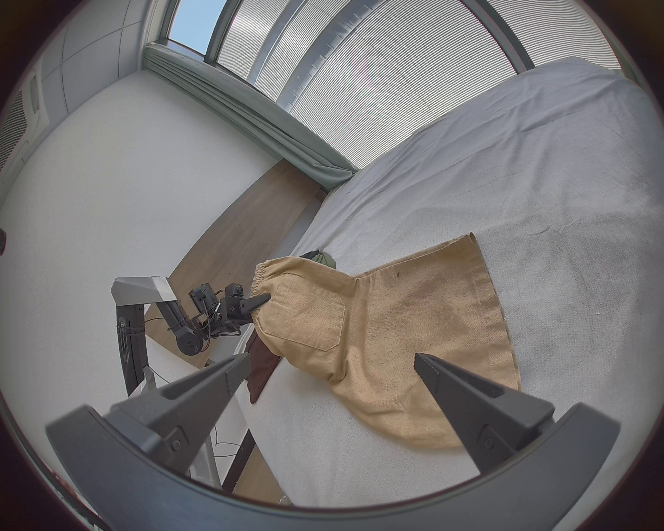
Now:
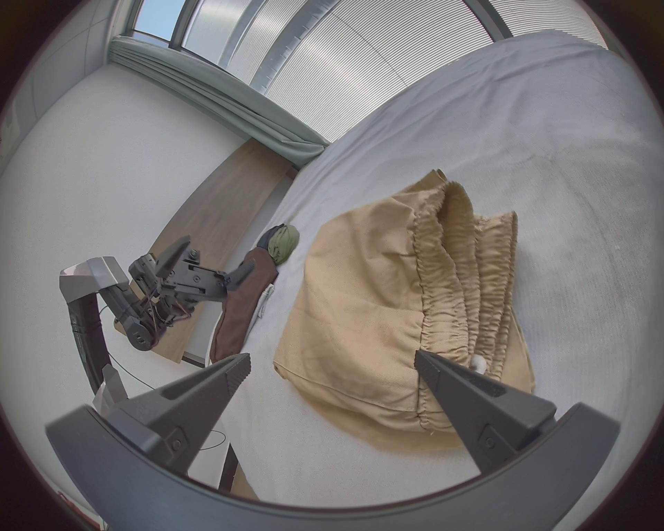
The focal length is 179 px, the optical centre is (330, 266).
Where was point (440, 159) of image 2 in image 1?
[471, 218]
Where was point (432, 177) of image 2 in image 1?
[465, 241]
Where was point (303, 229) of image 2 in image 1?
[339, 259]
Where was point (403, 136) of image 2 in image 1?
[436, 182]
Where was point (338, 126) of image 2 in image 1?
[366, 152]
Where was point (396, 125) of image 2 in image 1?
[428, 167]
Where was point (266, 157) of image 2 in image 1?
[296, 179]
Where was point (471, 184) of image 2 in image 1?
[495, 248]
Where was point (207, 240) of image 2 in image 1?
[239, 255]
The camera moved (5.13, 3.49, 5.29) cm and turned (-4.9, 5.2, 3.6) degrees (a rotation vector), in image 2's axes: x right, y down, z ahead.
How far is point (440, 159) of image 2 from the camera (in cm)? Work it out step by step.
Same point in image 1: (471, 218)
Lens distortion: too large to triangulate
Depth: about 20.6 cm
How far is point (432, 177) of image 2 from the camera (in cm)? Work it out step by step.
Same point in image 1: (465, 241)
Lens distortion: too large to triangulate
Depth: about 17.9 cm
